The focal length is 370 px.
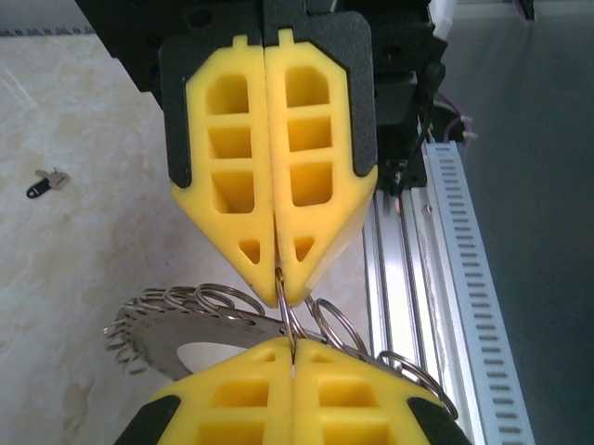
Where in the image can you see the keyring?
(200, 299)

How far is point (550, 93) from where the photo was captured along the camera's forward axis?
1.656ft

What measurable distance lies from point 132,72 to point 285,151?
7.1 cm

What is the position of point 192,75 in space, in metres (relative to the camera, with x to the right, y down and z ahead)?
(-0.025, -0.038, 0.092)

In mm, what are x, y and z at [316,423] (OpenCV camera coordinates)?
(4, 32, 58)

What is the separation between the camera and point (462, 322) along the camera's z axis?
35.6 centimetres

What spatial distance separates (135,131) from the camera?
0.513 meters

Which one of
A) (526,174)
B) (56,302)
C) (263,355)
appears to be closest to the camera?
(263,355)

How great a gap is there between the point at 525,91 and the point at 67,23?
80.7 cm

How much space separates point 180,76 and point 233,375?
0.073 m

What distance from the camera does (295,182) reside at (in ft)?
0.310

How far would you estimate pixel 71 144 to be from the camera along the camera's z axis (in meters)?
0.508

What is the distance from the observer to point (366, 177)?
0.089m

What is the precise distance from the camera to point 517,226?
40.5 cm

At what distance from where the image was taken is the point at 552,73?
1.719ft

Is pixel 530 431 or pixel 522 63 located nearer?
pixel 530 431

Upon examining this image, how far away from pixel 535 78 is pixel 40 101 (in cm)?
74.3

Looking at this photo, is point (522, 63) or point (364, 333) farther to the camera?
point (522, 63)
